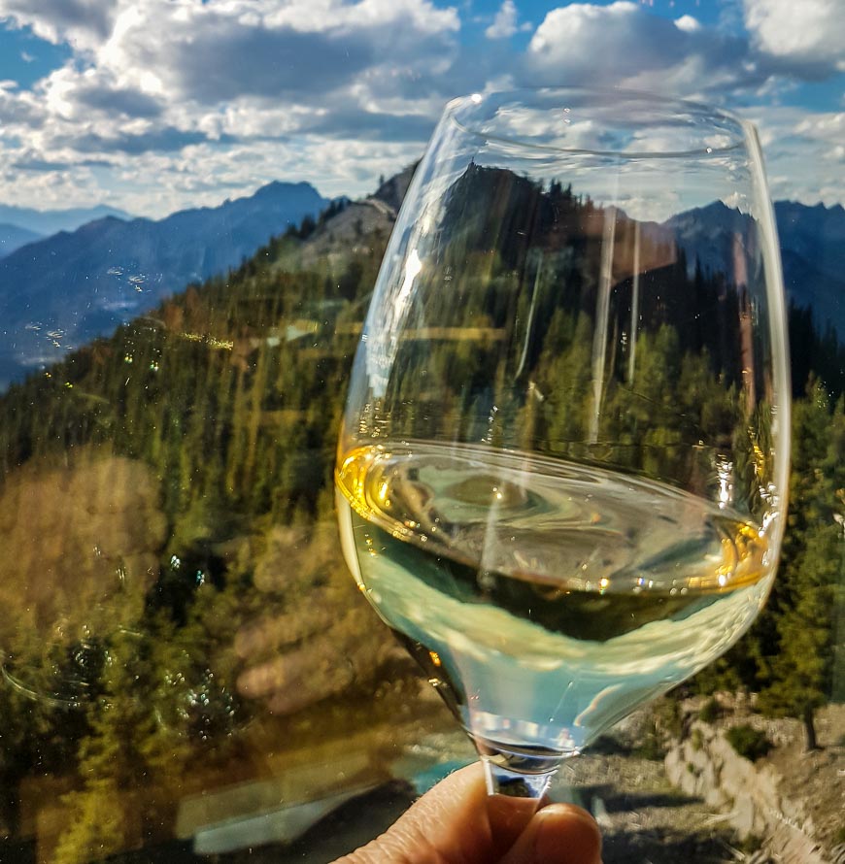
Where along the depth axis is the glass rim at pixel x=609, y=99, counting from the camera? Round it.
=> 30 centimeters
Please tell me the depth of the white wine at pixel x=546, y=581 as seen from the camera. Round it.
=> 27 centimeters
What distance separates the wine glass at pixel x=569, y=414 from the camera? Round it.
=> 29 centimeters
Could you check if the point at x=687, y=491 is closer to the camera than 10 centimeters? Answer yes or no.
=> No
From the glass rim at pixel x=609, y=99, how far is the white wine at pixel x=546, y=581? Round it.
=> 10 centimeters
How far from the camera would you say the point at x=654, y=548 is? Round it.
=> 28 centimeters
